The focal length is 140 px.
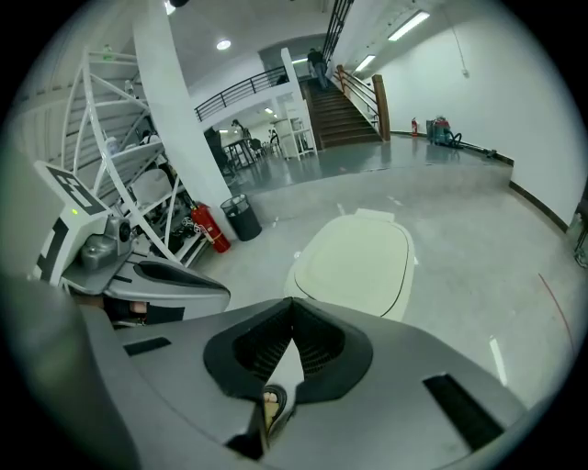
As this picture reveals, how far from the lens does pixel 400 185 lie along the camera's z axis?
3.016 feet

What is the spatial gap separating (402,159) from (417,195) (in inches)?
14.45

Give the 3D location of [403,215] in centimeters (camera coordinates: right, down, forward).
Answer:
(78.7, -12.0, 83.6)

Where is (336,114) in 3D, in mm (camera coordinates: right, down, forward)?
(1030, -2818, 2645)

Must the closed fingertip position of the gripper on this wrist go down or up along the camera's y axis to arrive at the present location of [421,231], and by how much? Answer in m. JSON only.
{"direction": "up", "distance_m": 0.055}

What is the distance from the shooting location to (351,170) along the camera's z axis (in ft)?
3.271

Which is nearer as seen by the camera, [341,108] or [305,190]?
[305,190]

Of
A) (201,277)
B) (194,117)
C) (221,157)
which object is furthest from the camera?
(221,157)

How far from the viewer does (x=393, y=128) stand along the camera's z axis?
2.914 meters

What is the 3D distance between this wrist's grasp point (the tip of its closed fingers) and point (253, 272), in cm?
78.1

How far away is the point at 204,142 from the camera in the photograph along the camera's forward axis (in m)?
0.878

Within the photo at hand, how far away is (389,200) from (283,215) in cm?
89.9

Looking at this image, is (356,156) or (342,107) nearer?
(356,156)

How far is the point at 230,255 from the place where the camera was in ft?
3.351

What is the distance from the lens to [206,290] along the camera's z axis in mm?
106

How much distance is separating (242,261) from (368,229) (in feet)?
2.833

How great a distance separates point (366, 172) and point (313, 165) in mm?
653

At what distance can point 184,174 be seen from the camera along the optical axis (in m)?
0.842

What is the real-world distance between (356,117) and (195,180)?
3.441 m

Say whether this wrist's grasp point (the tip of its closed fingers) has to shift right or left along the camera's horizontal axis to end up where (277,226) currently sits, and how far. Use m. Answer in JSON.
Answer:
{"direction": "left", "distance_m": 0.124}

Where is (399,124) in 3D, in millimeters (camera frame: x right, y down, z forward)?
(2853, -2916, 2629)

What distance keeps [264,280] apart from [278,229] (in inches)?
18.99

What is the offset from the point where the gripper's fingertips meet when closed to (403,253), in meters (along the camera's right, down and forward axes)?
(0.210, -0.013, 0.108)

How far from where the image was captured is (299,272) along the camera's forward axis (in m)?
0.247

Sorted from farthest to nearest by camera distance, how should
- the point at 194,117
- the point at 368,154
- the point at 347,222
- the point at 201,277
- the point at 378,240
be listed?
the point at 368,154 > the point at 194,117 > the point at 347,222 > the point at 378,240 > the point at 201,277

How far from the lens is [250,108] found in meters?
4.729
